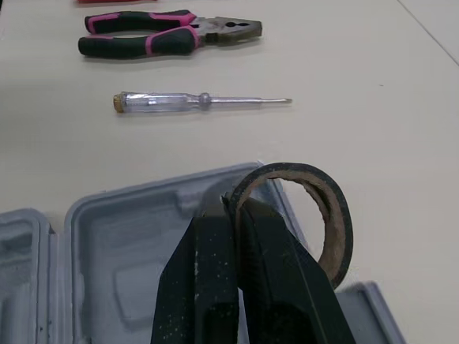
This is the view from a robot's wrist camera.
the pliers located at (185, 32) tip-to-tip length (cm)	16
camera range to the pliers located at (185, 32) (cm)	25
